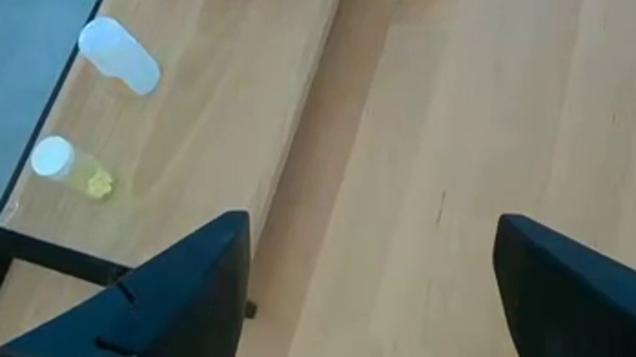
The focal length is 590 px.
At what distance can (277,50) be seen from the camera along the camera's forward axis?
16.97 inches

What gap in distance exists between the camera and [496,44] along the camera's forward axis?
44.4 cm

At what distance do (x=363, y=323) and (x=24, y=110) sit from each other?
4.876 ft

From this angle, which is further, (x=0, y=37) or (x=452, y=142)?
(x=0, y=37)

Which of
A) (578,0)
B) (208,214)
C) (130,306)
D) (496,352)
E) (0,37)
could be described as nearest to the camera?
(130,306)

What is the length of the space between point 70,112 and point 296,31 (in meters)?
0.184

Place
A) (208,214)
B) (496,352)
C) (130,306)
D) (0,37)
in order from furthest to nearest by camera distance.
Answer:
1. (0,37)
2. (208,214)
3. (496,352)
4. (130,306)

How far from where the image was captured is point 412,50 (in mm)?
458

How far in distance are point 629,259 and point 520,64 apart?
15.6cm

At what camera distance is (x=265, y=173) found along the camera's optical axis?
40.4 centimetres

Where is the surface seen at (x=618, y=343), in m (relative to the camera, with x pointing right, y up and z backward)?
(0.036, -0.019, -0.070)

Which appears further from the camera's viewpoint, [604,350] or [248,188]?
[248,188]

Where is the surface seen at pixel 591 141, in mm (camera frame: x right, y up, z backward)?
(190, 26, -407)

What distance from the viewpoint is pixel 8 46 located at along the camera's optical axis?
1.694 m

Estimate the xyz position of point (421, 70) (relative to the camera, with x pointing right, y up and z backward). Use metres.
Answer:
(0.080, 0.084, -0.451)

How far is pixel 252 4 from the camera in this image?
44.7cm

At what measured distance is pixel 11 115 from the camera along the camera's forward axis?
1.605 metres

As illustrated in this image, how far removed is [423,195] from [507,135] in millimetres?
74

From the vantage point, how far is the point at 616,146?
1.317 ft

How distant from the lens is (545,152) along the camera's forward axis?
16.17 inches

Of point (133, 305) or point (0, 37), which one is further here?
point (0, 37)

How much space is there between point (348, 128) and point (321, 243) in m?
0.090

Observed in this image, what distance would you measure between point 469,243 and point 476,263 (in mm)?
14
